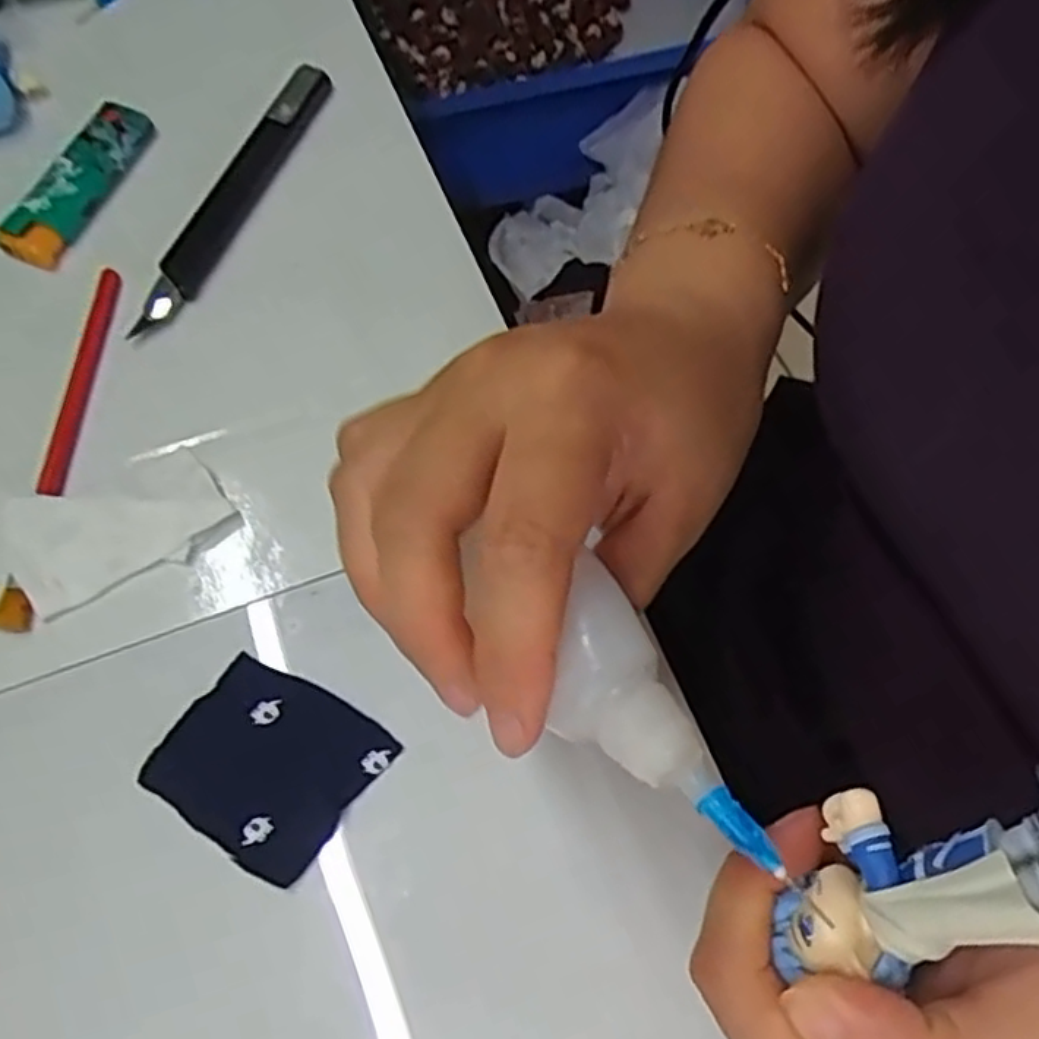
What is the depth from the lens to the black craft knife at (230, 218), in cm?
35.3
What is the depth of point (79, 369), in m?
0.320
